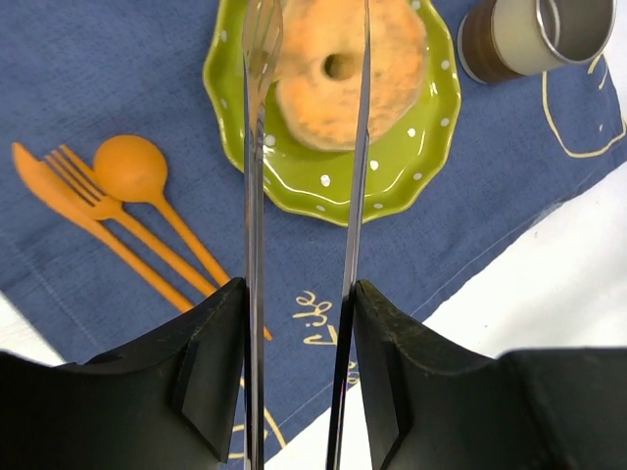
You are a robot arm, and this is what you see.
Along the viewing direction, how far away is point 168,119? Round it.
0.25 m
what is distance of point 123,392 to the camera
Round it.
0.05 m
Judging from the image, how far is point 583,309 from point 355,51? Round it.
0.38 m
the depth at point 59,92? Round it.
0.22 m
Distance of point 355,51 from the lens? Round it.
0.23 m
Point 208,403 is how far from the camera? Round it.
0.09 m
